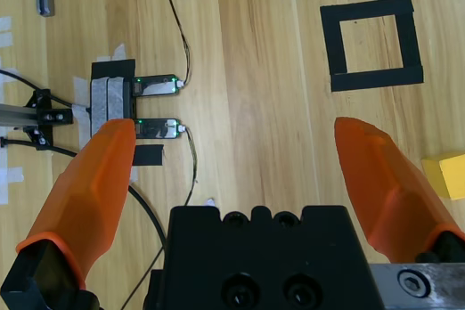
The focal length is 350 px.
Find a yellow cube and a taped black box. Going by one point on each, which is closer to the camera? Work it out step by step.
Yellow cube: at (458, 175), depth ≈ 34.0 cm
Taped black box: at (128, 108), depth ≈ 40.2 cm
Comparison: 34.0 < 40.2
Closer: yellow cube
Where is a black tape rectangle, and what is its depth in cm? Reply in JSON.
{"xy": [372, 44], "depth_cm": 39.9}
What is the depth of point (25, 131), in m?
0.424
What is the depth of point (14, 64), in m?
0.445
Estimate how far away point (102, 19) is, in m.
0.437
